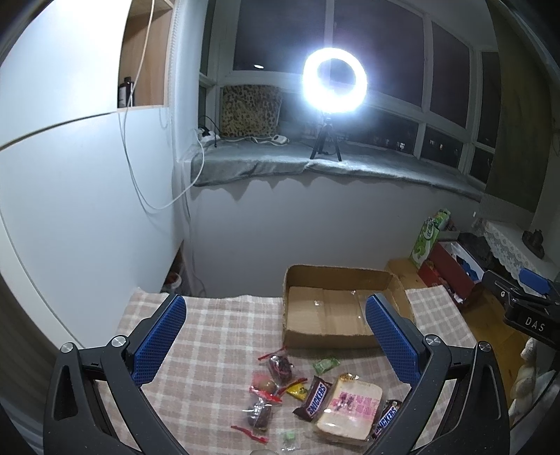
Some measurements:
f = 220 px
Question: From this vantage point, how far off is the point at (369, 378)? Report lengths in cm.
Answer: 29.2 cm

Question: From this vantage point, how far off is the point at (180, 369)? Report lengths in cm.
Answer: 28.9 cm

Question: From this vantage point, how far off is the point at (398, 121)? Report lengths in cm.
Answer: 133.0 cm

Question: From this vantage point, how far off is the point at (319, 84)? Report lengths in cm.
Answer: 65.7 cm

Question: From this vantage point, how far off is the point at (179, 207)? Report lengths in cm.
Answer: 74.9 cm

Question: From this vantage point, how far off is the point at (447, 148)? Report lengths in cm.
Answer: 143.2 cm

